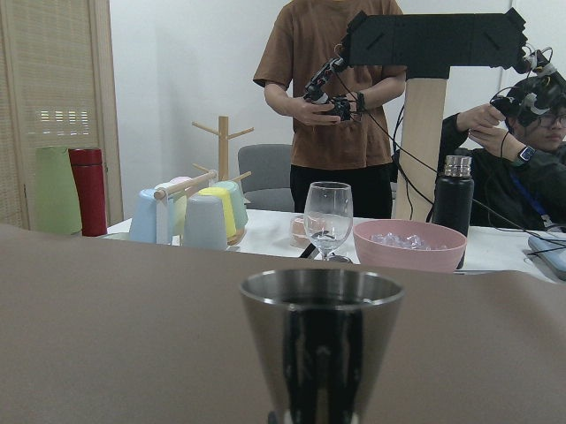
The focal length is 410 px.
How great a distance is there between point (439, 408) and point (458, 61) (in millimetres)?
964

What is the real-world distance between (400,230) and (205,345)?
56.7 cm

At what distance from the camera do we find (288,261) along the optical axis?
22.12 inches

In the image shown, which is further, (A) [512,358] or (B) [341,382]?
(A) [512,358]

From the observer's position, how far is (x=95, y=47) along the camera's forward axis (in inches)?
68.68

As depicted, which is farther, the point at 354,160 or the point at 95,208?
the point at 354,160

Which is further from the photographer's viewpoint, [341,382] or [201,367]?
[201,367]

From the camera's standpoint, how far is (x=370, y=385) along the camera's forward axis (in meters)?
0.156

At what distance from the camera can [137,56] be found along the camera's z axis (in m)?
2.564

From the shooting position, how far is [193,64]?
2525 mm

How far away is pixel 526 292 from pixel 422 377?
9.24 inches

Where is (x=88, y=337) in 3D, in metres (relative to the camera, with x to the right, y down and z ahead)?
(-0.172, 0.109, 0.363)

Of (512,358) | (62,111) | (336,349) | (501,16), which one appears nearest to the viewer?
(336,349)

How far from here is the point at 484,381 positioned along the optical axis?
1.047 ft

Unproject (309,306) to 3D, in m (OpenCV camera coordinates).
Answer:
(0.009, 0.032, 0.141)

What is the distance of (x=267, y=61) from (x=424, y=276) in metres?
1.149

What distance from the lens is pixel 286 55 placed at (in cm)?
144.5

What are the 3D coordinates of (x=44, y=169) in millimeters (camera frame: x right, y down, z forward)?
(-398, -76, 685)

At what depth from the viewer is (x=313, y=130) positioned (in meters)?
1.490

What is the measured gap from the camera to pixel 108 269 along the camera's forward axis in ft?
1.699

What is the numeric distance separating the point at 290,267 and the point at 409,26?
2.601 feet

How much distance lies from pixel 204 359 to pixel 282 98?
121.5cm

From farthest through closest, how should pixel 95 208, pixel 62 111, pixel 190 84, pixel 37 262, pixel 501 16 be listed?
1. pixel 190 84
2. pixel 62 111
3. pixel 501 16
4. pixel 95 208
5. pixel 37 262
